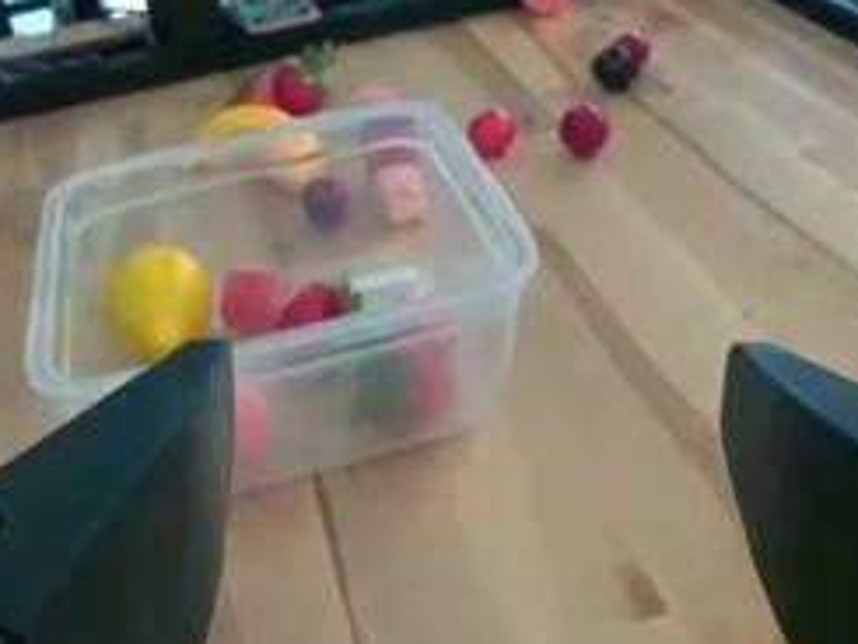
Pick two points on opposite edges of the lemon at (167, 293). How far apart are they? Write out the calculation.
Real size ≈ 4.0 cm
Opposite edges: (112, 321), (203, 276)
Size in the image = sqrt((203 - 112)^2 + (321 - 276)^2) = 102 px
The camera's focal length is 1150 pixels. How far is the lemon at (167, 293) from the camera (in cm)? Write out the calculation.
Depth = focal length * real size / size in the image = 1150 * 4.0 / 102 = 45.1 cm
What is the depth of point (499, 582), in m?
0.340
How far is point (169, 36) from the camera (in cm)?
75.9
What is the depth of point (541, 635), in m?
0.321
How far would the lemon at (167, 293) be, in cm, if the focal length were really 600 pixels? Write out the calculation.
Depth = focal length * real size / size in the image = 600 * 4.0 / 102 = 23.5 cm
